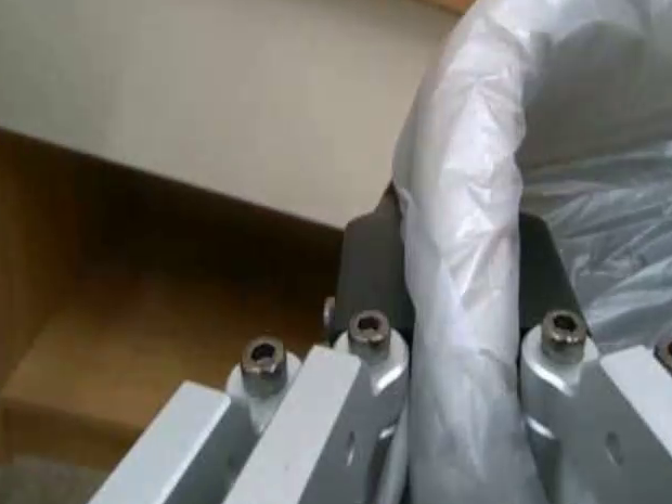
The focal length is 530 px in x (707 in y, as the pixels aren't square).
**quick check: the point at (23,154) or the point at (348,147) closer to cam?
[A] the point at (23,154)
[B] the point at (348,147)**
B

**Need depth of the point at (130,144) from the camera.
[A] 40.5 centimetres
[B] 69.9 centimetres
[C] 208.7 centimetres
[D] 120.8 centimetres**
A

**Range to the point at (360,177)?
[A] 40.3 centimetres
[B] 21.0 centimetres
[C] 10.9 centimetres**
A

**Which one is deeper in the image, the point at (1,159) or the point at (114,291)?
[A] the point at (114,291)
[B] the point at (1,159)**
A

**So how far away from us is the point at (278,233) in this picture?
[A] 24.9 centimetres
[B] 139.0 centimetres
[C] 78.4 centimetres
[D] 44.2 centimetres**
C

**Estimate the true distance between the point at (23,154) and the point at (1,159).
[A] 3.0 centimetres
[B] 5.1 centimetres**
A

